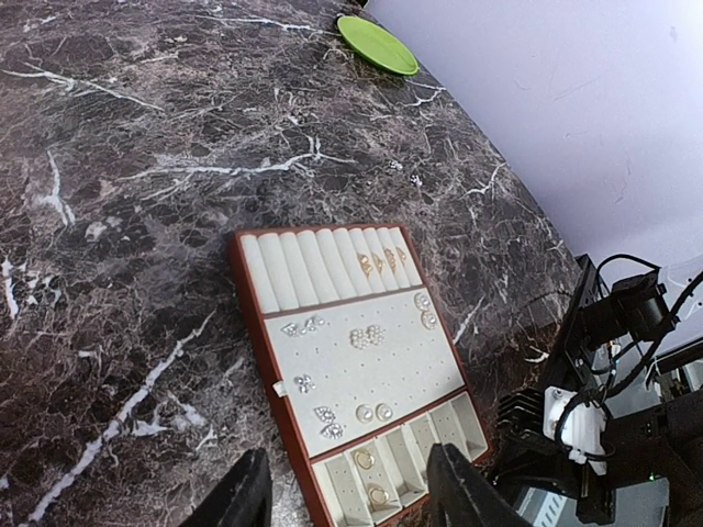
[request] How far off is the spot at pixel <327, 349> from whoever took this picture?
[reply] Close to 9.3 inches.
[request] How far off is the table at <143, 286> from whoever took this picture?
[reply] Close to 8.5 inches.
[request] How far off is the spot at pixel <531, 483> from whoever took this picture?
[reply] Close to 9.8 inches.
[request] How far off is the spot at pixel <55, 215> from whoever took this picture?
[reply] Close to 7.9 inches.
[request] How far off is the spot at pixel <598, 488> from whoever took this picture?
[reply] Close to 7.6 inches.
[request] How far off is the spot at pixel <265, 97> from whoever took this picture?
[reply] Close to 14.0 inches.
